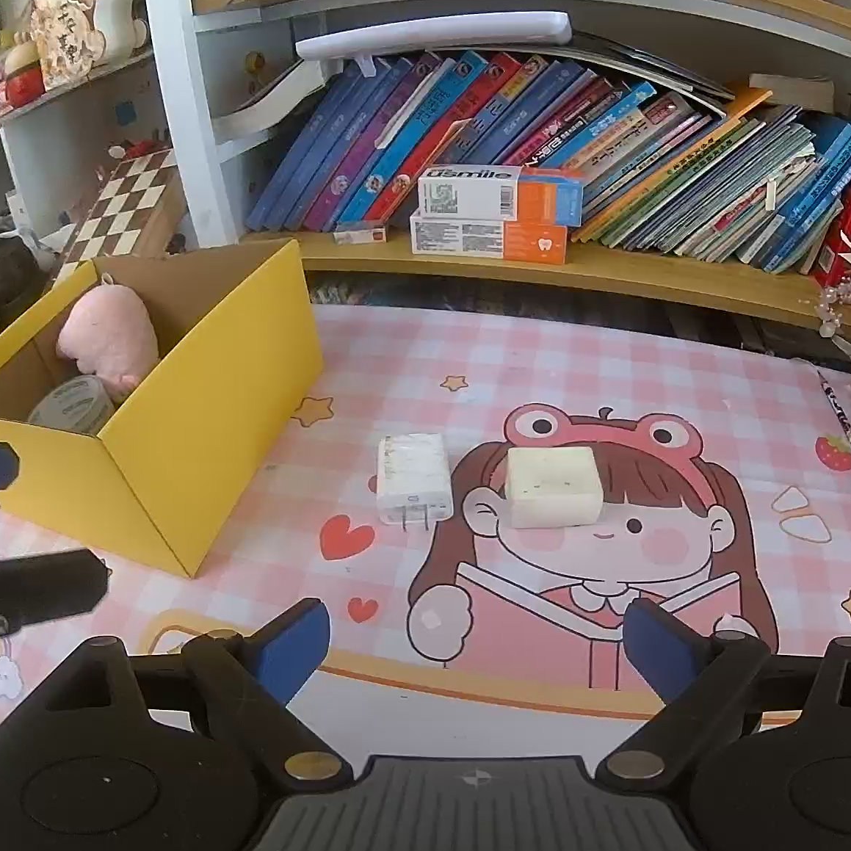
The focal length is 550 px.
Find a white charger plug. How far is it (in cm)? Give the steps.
Location: (413, 477)
Opposite edges: (376, 484), (450, 479)
Apparent size = sqrt((450 - 376)**2 + (484 - 479)**2) = 74 px
Actual size ~ 4.3 cm
Depth = focal length * actual size / apparent size = 550 * 4.3 / 74 = 32.0 cm
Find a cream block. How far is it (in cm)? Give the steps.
Location: (554, 487)
Opposite edges: (504, 488), (602, 487)
Apparent size = sqrt((602 - 504)**2 + (488 - 487)**2) = 98 px
Actual size ~ 5.6 cm
Depth = focal length * actual size / apparent size = 550 * 5.6 / 98 = 31.4 cm
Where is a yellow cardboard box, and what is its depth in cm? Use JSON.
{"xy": [213, 428], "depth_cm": 30.5}
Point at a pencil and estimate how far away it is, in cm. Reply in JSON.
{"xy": [844, 421], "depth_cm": 37.9}
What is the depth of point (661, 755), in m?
0.057
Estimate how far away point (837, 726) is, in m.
0.053
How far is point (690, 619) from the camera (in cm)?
27.7
